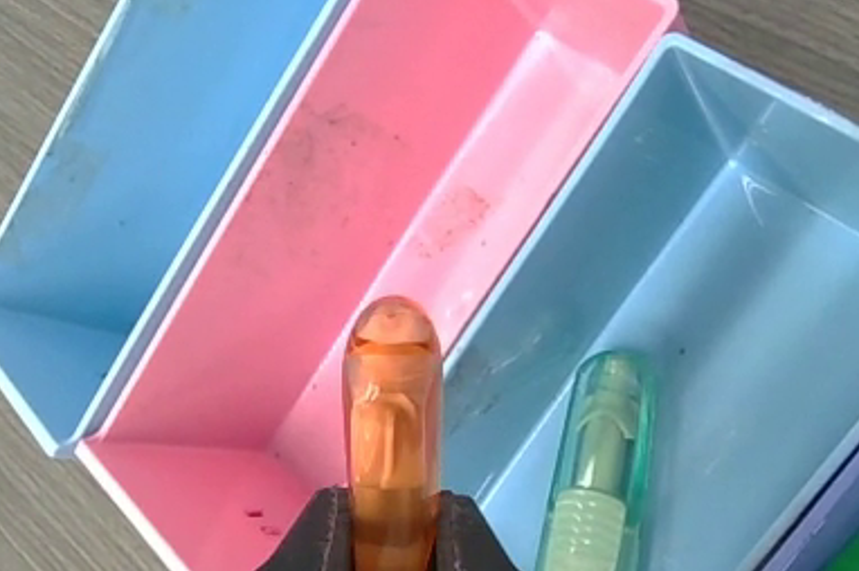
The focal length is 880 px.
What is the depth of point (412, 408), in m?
0.12
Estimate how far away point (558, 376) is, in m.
0.24
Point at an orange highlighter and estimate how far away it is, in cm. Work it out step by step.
Position in the image: (392, 432)
Edge pixels: (351, 517), (435, 517)
Size in the image = 435 - 351 = 84 px
Physical size: about 1.2 cm
Distance from the camera = focal length * physical size / size in the image = 880 * 1.2 / 84 = 12.6 cm
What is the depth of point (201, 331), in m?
0.24
